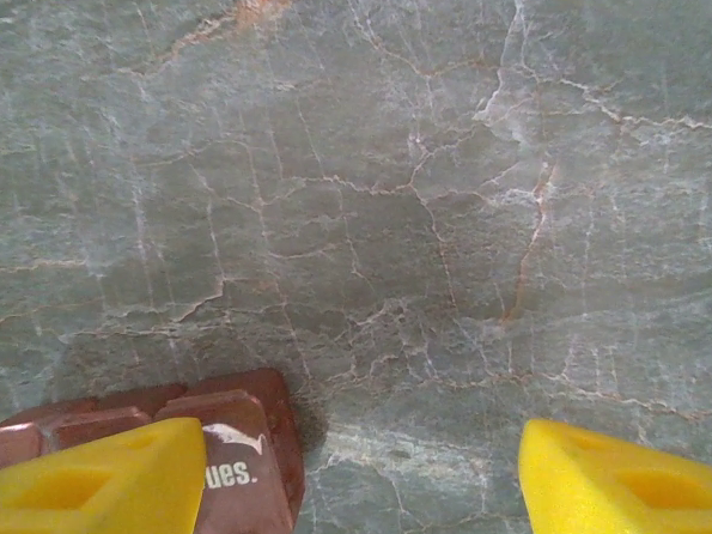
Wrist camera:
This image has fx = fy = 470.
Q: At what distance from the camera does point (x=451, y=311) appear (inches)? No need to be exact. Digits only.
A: 5
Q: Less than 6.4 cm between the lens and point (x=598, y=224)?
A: No
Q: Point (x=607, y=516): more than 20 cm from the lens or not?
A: No
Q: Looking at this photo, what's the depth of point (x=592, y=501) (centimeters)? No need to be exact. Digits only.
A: 7
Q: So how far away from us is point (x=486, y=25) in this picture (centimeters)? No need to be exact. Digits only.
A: 11
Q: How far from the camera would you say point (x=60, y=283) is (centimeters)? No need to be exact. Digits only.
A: 14
